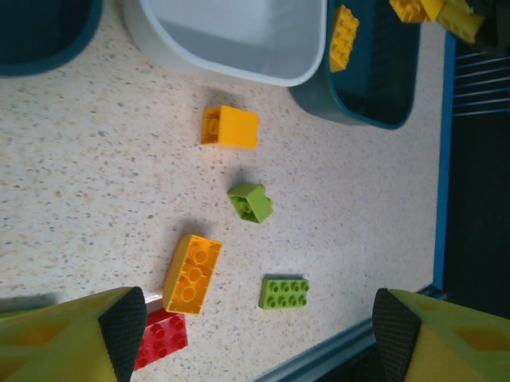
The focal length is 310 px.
Prompt: From the viewpoint of someone looking back toward the camera, is the orange lego at (x=195, y=256) right of the lime green lego at (x=282, y=292)?
Response: yes

Prompt: If the orange lego at (x=195, y=256) is going to bump into the lime green lego at (x=282, y=292) by moving sideways, it has to move which way in the picture, left or right?
Response: right

